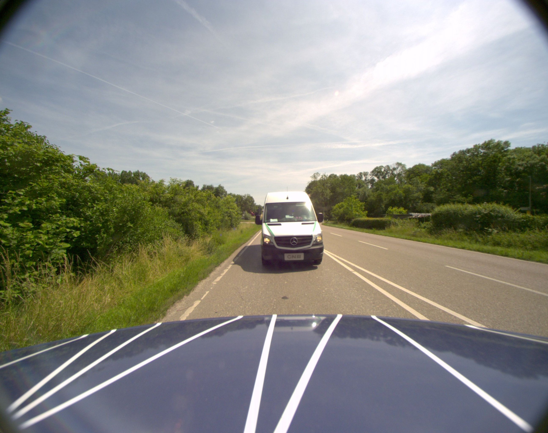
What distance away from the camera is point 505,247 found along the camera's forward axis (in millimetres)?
8920

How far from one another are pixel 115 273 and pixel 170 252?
8.07 ft

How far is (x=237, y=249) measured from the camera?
9680 millimetres

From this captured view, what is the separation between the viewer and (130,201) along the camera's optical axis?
5258mm

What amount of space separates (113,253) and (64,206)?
1.62 metres

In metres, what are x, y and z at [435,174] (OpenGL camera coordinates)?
(47.60, 13.24, -57.15)

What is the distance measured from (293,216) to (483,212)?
1152cm

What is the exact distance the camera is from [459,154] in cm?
5035

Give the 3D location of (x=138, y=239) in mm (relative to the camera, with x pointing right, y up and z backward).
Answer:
(-4308, -646, -6076)

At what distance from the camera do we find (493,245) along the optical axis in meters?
9.46

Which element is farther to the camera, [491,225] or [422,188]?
[422,188]

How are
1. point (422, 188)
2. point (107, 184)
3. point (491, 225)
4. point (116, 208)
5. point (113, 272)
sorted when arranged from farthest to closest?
1. point (422, 188)
2. point (491, 225)
3. point (107, 184)
4. point (116, 208)
5. point (113, 272)

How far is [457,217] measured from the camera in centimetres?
1258

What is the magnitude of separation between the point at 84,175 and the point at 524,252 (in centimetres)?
1616

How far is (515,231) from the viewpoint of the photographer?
948 cm

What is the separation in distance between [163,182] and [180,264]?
5.11 meters

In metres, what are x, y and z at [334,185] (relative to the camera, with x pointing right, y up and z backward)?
(19.14, 10.81, -62.11)

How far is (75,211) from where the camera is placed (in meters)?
5.70

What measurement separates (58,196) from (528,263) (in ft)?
45.4

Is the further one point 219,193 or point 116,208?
point 219,193

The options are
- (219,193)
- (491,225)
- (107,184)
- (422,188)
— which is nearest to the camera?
(107,184)

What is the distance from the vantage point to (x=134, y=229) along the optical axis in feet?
17.5

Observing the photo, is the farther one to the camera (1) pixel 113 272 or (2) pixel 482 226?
(2) pixel 482 226
